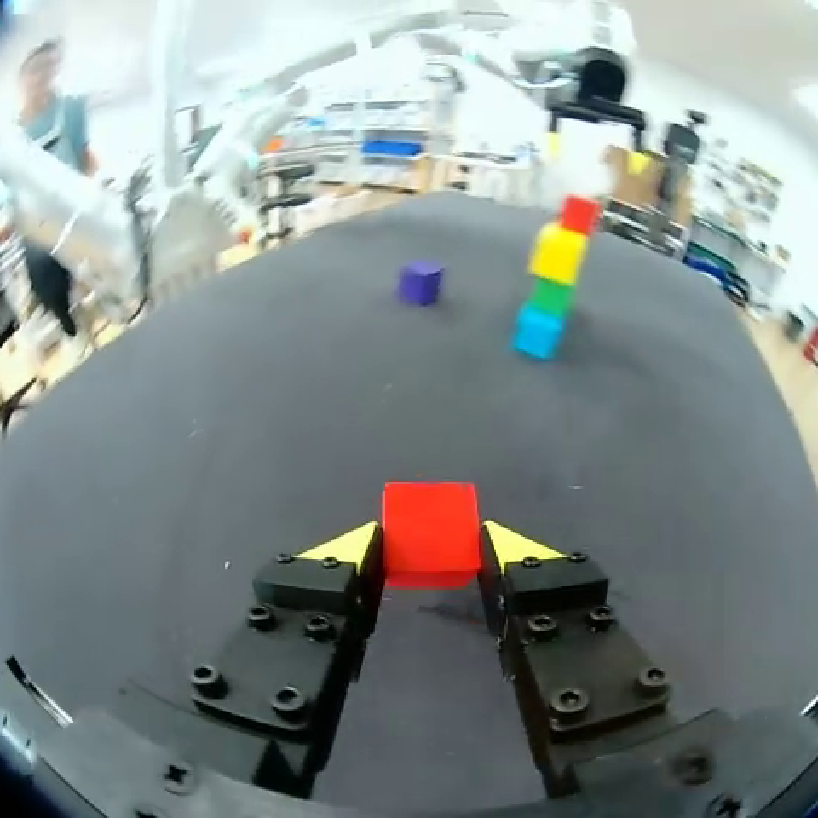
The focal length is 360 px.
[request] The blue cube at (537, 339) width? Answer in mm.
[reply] 34
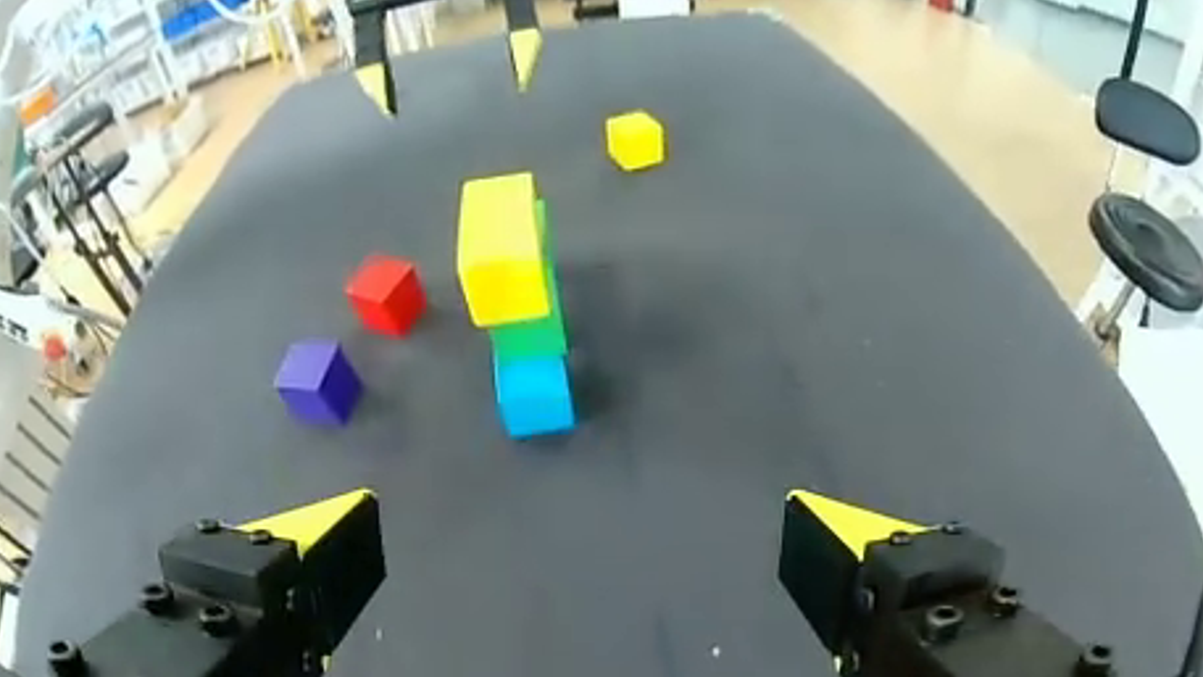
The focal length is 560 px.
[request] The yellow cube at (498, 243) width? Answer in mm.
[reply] 31
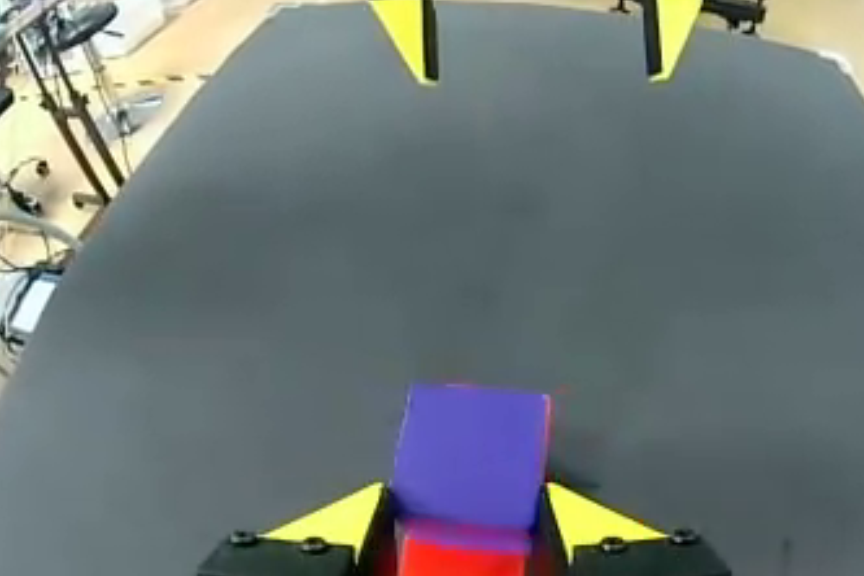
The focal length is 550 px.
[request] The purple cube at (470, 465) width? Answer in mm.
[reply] 30
